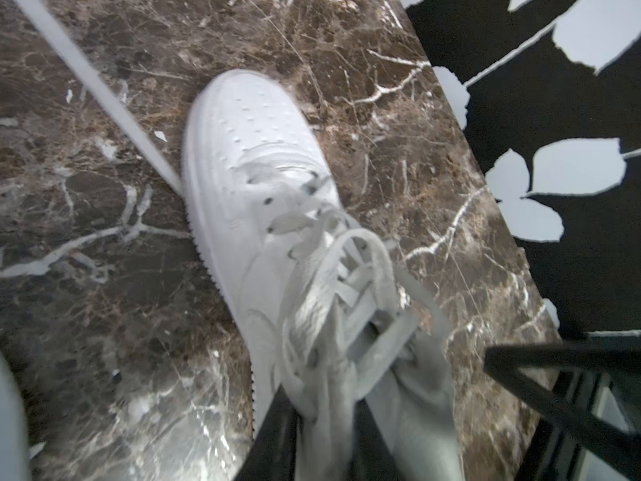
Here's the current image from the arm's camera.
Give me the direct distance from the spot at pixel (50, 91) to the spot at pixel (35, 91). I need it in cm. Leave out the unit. 0.7
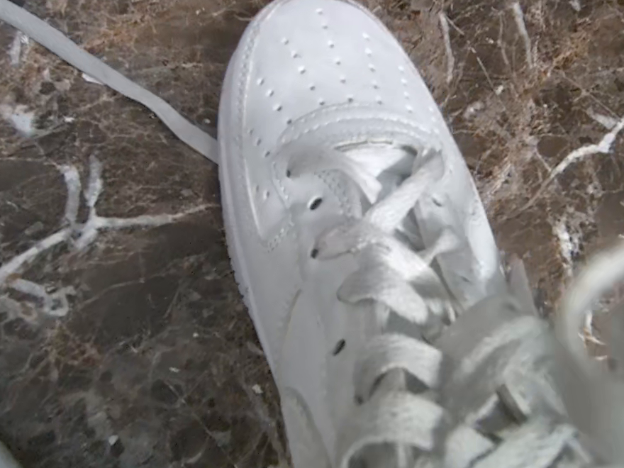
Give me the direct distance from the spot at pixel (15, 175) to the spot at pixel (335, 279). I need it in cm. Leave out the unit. 13.9
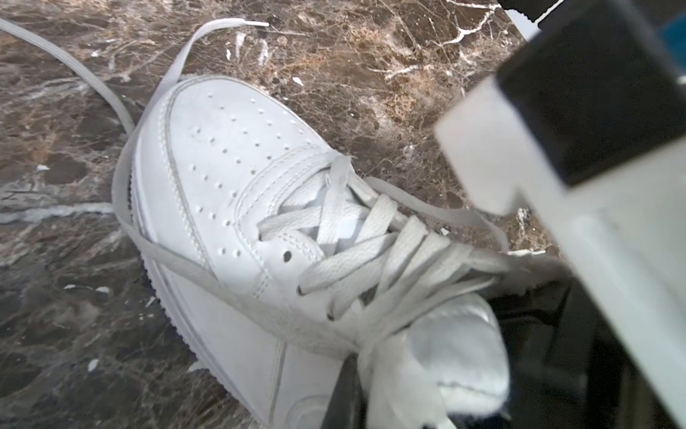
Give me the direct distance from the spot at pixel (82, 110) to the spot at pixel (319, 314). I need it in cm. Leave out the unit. 17.0
